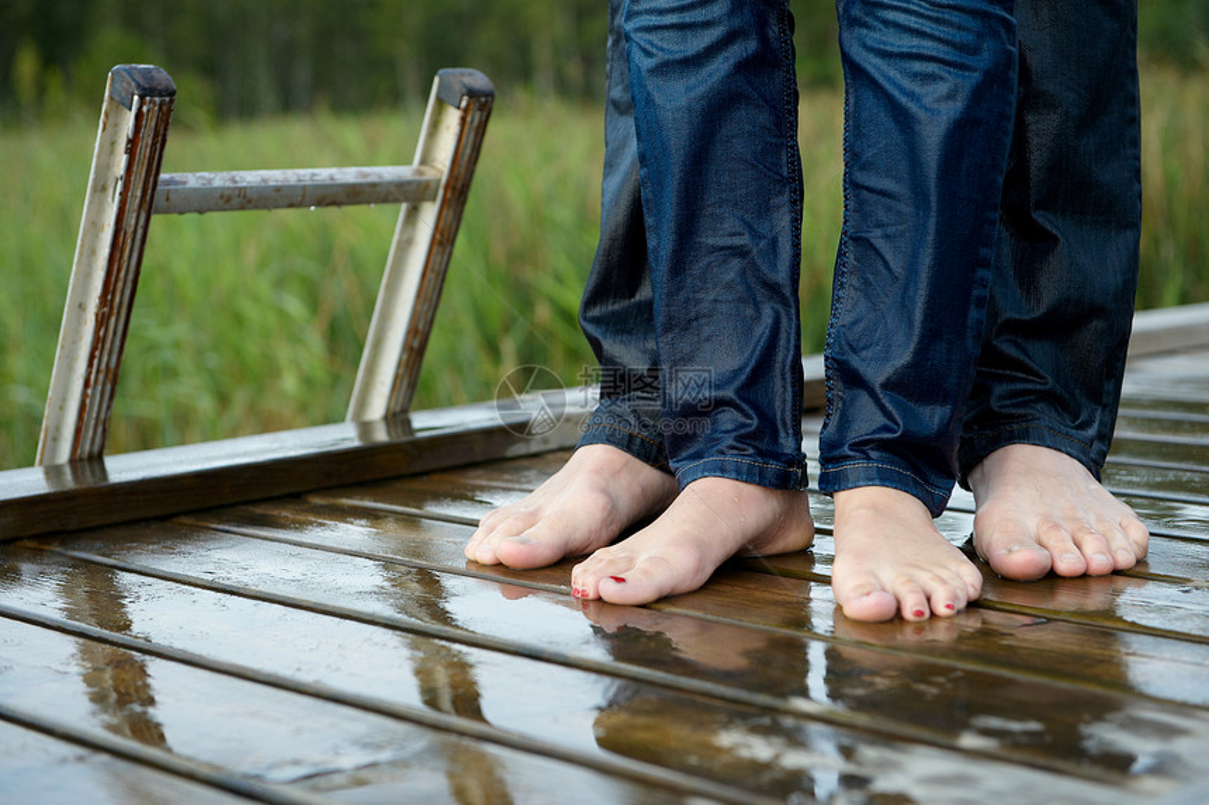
What's the depth of the railing post located at (107, 262) in this frame?
approx. 2.1m
i need the depth for the point at (740, 387)
approx. 1.8m
which one closer to camera, the point at (324, 691) or the point at (606, 464)?
the point at (324, 691)
From the viewpoint of this shot, is the point at (879, 614) under 2m away? (Y/N)
Y
In three-dimensional space, how far apart are the point at (606, 464) and the railing post located at (107, 262)?
approx. 0.6m
